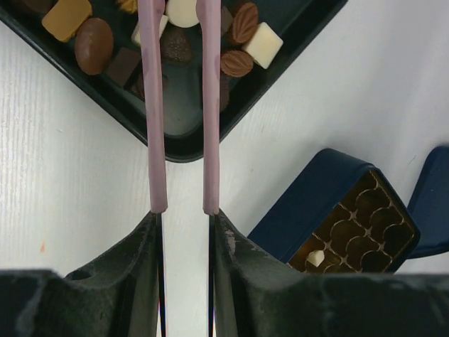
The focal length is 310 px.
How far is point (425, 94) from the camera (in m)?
0.381
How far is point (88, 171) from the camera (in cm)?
25.5
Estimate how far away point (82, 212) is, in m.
0.265
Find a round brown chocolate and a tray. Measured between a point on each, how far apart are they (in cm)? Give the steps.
Round brown chocolate: at (94, 42), depth ≈ 20.5 cm
Tray: at (297, 18), depth ≈ 27.4 cm
Offset in the image plane ≈ 16.8 cm
Depth offset = 27.4 − 20.5 = 6.9 cm
Distance = √(offset in the image plane² + depth offset²) = √(16.8² + 6.9²) = 18.2 cm
